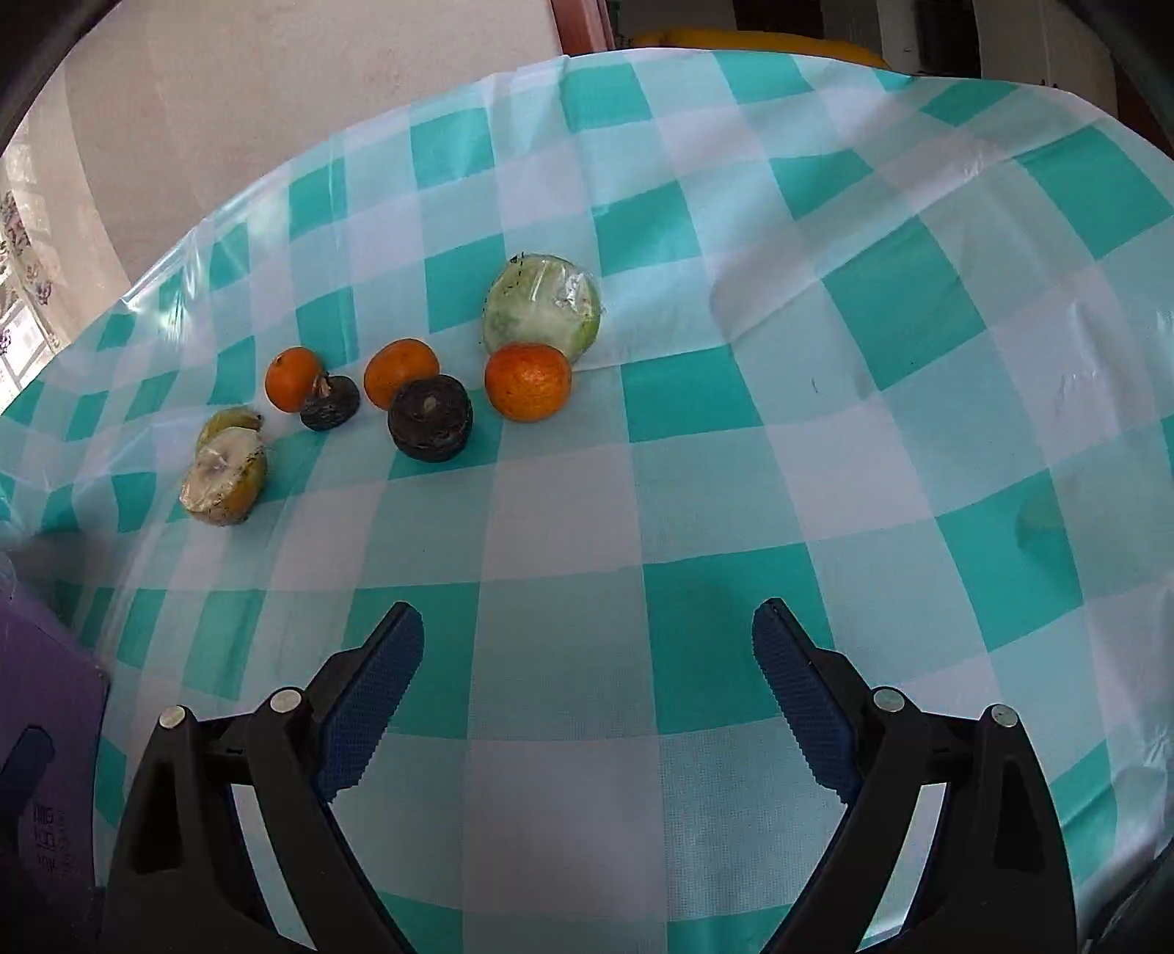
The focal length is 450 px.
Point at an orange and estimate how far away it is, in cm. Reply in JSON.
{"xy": [527, 379], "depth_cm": 18.0}
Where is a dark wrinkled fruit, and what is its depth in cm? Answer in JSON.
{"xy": [430, 419], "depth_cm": 19.0}
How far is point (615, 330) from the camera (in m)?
0.227
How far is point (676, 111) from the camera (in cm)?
21.1
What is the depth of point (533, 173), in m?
0.241
